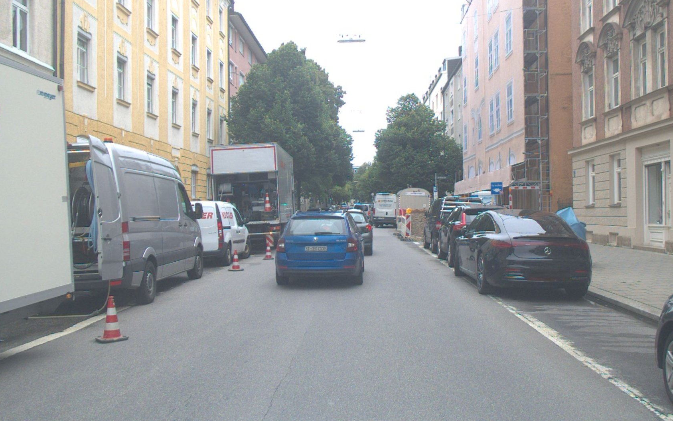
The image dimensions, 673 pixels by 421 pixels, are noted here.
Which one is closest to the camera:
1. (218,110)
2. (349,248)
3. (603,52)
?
(349,248)

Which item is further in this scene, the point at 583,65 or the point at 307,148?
the point at 307,148

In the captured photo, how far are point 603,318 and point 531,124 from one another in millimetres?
27202

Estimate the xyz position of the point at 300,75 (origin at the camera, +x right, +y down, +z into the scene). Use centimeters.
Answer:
(-242, -860, 4296)

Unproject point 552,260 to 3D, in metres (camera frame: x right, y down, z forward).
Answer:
(3.66, 0.80, 10.84)

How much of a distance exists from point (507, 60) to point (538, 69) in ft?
5.73

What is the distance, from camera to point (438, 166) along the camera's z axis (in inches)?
2292

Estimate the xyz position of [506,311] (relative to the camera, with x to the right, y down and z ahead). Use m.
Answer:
(2.58, 1.46, 9.76)

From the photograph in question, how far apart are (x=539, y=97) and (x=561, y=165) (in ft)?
11.0

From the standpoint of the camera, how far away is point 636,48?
2120 centimetres

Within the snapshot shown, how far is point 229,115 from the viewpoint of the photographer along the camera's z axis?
4290 cm

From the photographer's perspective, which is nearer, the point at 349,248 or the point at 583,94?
the point at 349,248

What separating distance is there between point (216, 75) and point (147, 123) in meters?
14.3

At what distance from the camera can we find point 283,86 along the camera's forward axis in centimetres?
4272

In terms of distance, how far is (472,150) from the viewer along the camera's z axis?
46.4 meters

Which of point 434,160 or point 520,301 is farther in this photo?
point 434,160

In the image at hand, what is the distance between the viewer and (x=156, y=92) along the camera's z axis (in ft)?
104

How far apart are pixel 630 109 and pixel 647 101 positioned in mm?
1389

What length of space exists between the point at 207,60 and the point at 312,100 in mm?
7182

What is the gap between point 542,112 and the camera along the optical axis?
1295 inches

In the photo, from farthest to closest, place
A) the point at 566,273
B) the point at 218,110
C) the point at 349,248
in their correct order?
the point at 218,110 > the point at 349,248 > the point at 566,273

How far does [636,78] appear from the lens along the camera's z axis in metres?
21.3

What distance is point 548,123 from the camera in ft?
104
